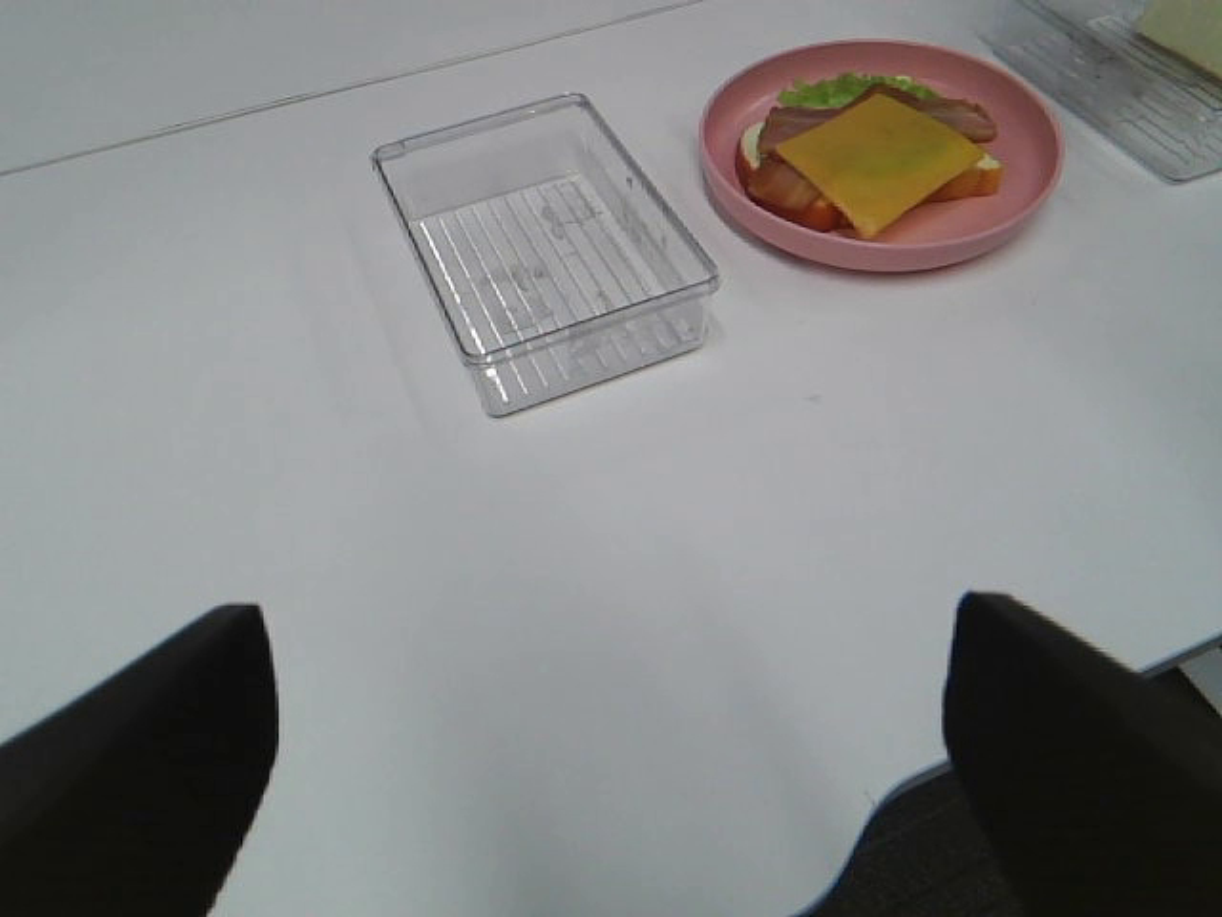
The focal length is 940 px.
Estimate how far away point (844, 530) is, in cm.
41.9
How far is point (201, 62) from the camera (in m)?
0.714
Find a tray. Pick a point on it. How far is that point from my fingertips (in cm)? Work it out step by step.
Where the fingertips would meet: pixel (606, 664), depth ≈ 12.1 cm
Tray: pixel (545, 251), depth ≈ 55.4 cm
Ahead = object depth − fingertip depth = 55.4 − 12.1 = 43.3 cm
Right of the fingertips ≈ -3.7 cm
Down from the fingertips ≈ -12.9 cm
Total distance = √(ahead² + right² + down²) = √(43.3² + (-3.7)² + (-12.9)²) = 45.3 cm
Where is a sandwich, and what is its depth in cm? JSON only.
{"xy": [873, 155], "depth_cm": 54.4}
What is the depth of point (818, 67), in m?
0.628
